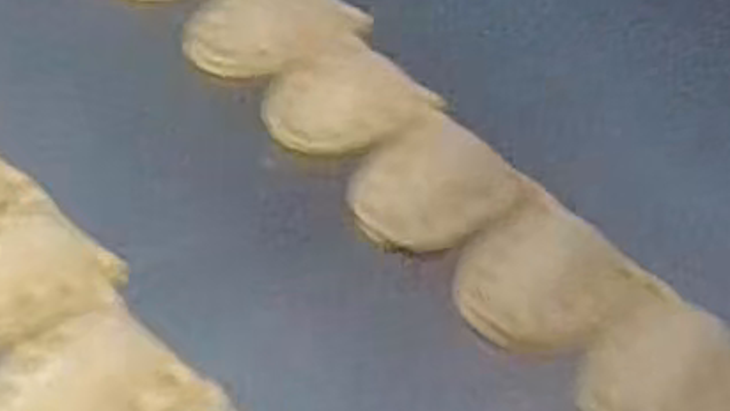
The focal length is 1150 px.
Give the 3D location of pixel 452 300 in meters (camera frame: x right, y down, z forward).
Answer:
(0.054, 0.058, 0.708)

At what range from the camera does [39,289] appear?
2.277 feet

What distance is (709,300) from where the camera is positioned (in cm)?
116.8

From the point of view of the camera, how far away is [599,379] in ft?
2.201

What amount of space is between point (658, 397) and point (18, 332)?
0.371 meters

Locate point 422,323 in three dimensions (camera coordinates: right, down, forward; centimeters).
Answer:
(3.5, 7.2, 69.8)

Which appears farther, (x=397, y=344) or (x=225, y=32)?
(x=225, y=32)

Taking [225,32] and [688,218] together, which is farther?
[688,218]

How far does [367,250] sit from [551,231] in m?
0.119

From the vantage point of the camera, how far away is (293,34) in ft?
2.694

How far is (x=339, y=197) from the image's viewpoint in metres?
0.741

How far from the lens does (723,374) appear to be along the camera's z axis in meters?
0.663

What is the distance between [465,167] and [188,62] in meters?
0.215

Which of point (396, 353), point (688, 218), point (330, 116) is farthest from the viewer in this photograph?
point (688, 218)

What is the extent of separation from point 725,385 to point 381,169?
253mm

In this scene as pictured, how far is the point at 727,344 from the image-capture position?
0.675 meters

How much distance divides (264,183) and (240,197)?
19mm

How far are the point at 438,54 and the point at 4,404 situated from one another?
71.5 centimetres

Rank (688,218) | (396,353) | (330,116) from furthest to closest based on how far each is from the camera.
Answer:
(688,218) > (330,116) > (396,353)

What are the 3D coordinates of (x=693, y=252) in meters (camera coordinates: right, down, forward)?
(0.337, 0.048, 1.160)

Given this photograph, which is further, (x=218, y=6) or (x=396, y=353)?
(x=218, y=6)

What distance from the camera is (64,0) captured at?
0.863m

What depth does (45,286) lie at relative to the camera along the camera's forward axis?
695 millimetres
